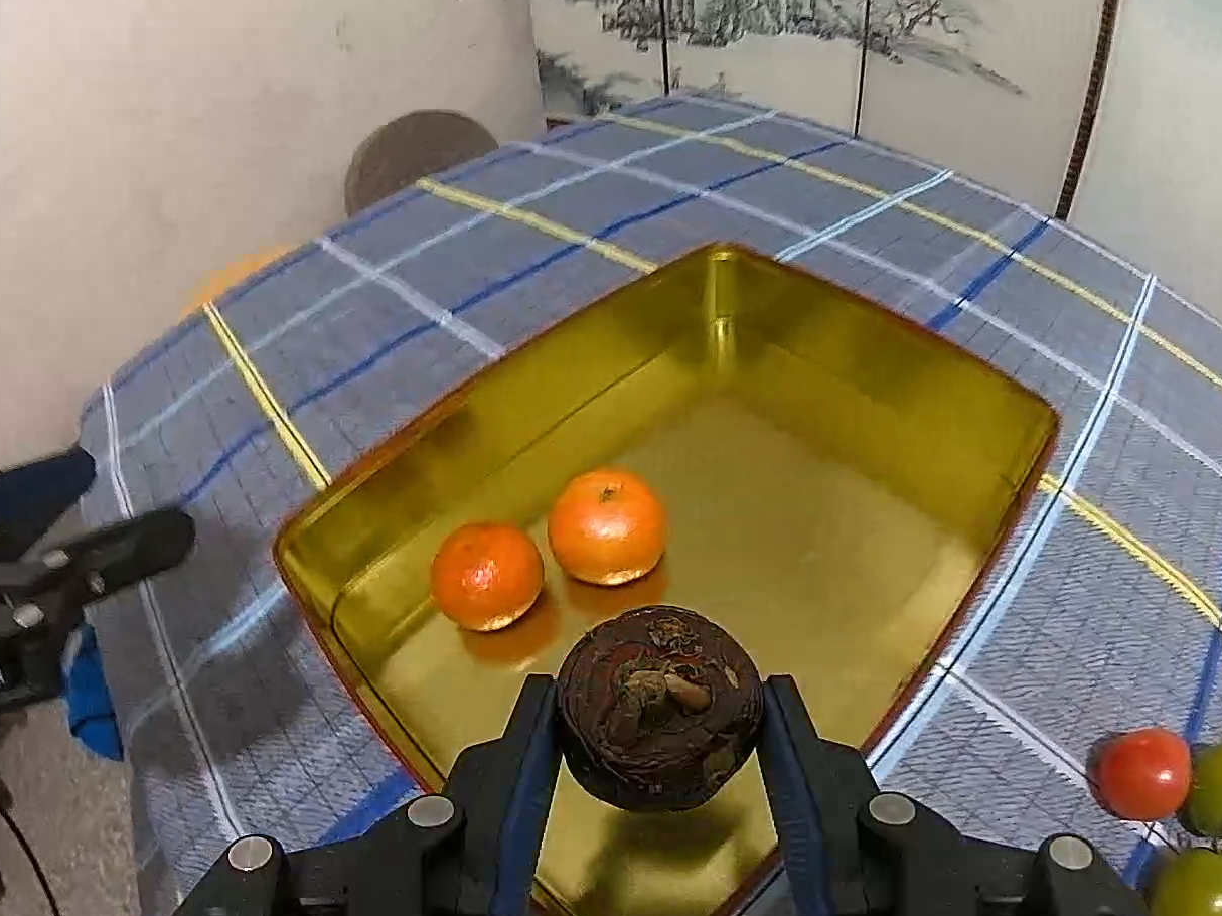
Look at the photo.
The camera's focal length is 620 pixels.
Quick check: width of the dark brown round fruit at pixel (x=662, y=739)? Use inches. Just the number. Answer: 1.4
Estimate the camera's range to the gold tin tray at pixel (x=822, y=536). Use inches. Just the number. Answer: 8.8
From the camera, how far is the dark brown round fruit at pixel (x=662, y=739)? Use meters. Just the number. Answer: 0.100
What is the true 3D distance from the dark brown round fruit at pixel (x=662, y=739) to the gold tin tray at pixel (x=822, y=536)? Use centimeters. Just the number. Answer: 14.3
